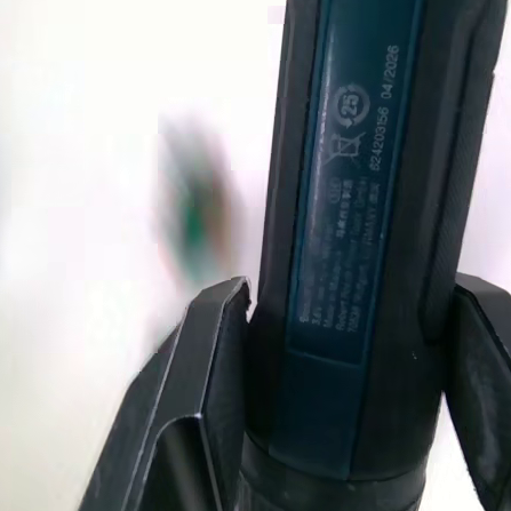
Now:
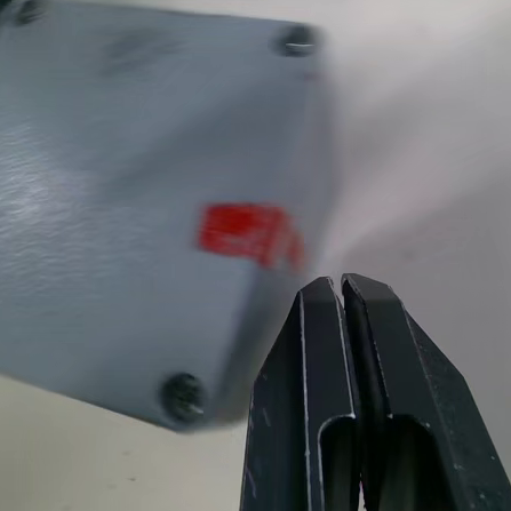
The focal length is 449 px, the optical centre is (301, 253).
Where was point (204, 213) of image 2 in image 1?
out of view
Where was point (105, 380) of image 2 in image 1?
out of view
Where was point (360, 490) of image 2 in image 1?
on the gripper
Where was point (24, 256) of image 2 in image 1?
out of view
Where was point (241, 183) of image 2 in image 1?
out of view
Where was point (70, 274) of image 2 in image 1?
out of view
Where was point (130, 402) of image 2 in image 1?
out of view
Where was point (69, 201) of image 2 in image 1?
out of view
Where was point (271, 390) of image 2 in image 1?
on the gripper
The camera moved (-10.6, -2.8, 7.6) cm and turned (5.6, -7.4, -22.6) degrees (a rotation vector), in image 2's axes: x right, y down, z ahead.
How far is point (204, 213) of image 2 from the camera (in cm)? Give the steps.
Same point in image 1: out of view, so can't triangulate
Depth ~ 8.6 cm
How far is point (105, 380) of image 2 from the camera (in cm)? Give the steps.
Same point in image 1: out of view, so can't triangulate
Depth ~ 7.8 cm
